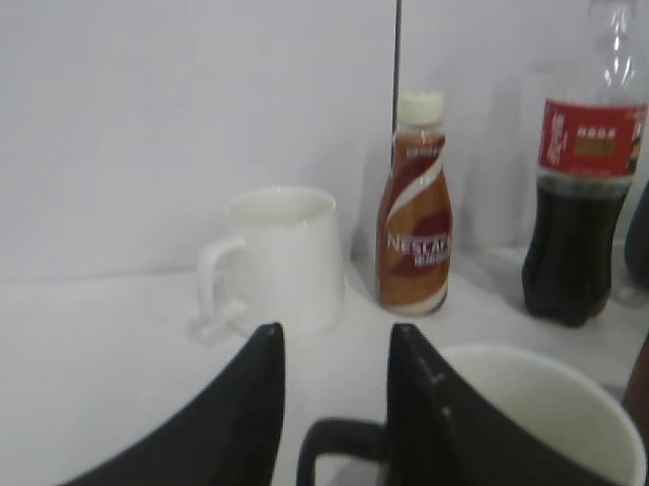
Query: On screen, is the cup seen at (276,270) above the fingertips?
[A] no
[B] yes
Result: B
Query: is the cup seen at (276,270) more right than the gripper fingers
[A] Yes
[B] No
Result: B
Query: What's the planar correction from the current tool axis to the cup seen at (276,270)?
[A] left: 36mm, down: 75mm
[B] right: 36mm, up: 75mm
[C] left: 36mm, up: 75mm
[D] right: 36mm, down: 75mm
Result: A
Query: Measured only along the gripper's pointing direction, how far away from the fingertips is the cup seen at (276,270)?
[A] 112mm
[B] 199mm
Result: B
